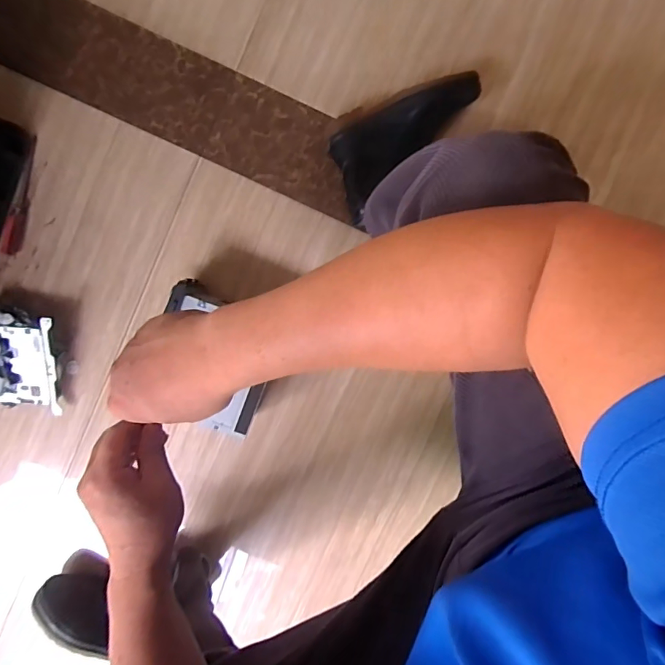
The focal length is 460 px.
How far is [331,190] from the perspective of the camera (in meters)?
0.77

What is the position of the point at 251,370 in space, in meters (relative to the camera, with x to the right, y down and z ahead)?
(-0.052, 0.024, 0.299)

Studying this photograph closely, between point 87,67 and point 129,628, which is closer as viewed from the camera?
point 129,628

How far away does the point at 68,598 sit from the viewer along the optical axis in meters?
0.81

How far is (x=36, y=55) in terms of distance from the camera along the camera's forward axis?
30.05 inches

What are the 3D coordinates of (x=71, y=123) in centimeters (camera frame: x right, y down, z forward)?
(-43.5, -35.0, 76.9)

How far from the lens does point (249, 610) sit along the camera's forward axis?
84.6cm

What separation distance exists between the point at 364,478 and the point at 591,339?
0.69 metres

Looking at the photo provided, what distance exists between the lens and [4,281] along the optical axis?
0.78 metres

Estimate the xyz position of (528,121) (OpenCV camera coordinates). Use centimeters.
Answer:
(32.9, -35.4, 74.9)

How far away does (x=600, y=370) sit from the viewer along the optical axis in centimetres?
18.0

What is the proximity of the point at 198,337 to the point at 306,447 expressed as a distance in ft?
1.83

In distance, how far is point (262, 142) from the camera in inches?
30.23

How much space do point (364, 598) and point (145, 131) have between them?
76.2 centimetres

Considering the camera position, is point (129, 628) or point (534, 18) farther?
point (534, 18)

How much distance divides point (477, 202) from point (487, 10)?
0.64 meters

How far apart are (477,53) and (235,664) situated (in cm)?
91.1

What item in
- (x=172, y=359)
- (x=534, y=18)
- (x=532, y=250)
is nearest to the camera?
(x=532, y=250)

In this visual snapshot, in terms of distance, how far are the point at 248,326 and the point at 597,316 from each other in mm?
195

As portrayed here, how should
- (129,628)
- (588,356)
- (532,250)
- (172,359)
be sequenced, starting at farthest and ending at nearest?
(129,628) > (172,359) > (532,250) > (588,356)

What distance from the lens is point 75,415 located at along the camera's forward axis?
806mm

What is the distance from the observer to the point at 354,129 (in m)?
0.69

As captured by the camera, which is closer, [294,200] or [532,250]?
[532,250]
